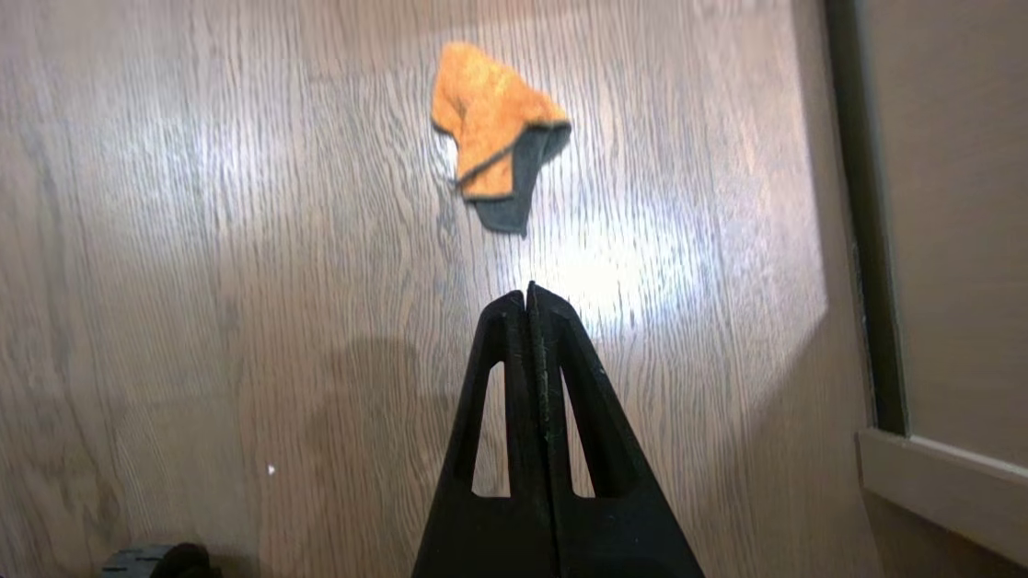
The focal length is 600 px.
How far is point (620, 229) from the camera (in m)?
0.589
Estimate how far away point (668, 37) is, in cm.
58.8
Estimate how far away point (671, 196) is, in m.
0.588
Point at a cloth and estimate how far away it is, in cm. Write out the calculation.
Position in the image: (507, 125)
Edge pixels: (461, 191), (515, 73)
Size in the image = √((515 − 461)² + (191 − 73)²) = 130 px
True size ≈ 11.7 cm
Depth = focal length × true size / size in the image = 600 × 11.7 / 130 = 54.0 cm
